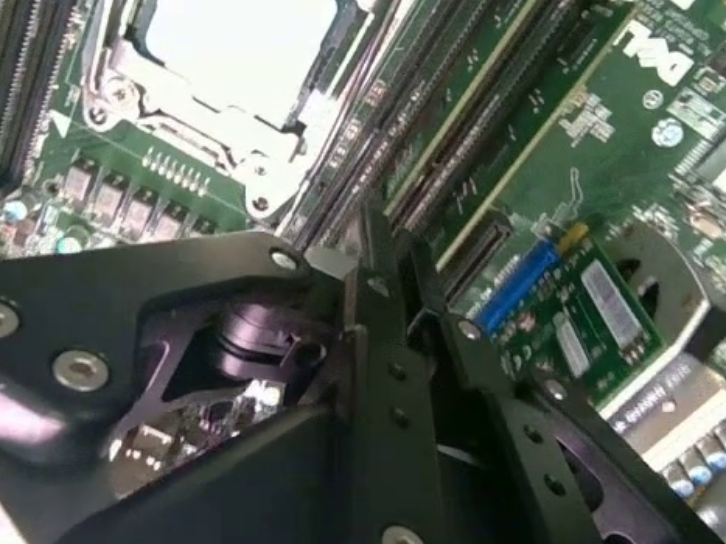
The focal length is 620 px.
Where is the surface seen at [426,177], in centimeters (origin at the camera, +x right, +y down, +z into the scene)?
(1.9, -2.9, 19.0)

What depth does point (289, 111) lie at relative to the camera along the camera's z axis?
7.01 inches

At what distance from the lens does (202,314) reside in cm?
9.8

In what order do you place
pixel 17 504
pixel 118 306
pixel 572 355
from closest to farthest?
pixel 17 504 → pixel 118 306 → pixel 572 355

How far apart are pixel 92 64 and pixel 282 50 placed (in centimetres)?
5.6

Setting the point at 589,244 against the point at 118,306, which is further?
the point at 589,244

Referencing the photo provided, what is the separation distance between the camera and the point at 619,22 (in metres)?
0.14

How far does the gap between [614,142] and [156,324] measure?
0.15 metres

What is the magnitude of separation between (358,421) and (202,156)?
0.428ft

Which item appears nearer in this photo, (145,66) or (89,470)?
(89,470)

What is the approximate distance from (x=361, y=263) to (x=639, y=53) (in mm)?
102

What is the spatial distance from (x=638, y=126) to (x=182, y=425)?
0.625 feet

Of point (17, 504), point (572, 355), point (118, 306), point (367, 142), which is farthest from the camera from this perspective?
point (367, 142)

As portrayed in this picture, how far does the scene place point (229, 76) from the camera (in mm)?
173

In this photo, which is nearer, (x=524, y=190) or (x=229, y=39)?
(x=229, y=39)

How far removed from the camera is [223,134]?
0.18m

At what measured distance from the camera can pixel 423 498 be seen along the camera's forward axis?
73mm

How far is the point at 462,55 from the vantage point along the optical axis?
172 millimetres

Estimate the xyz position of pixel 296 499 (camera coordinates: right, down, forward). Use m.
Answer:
(-0.008, 0.027, 0.072)

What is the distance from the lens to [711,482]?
24.7cm

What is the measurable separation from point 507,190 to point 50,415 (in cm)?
15.7

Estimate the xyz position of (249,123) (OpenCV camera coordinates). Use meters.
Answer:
(-0.033, -0.043, 0.180)

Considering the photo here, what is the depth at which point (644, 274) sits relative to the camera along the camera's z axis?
0.518ft
